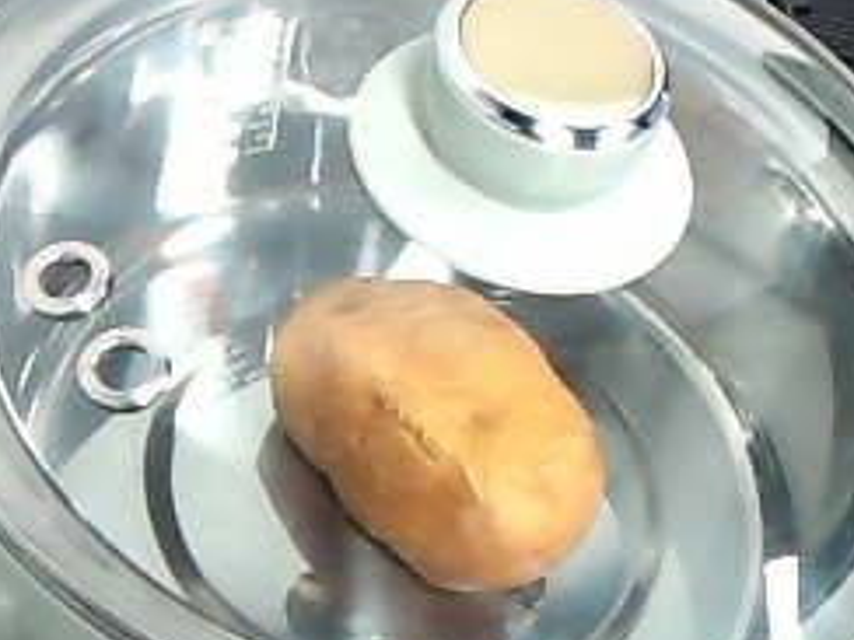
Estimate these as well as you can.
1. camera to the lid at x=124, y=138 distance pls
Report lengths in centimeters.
37.8 cm.
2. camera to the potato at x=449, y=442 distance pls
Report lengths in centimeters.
36.7 cm.
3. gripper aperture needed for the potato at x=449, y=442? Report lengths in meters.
0.059 m.
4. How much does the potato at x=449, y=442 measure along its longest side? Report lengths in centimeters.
8.9 cm.
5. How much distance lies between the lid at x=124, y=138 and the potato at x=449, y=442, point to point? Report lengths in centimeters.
10.7 cm.
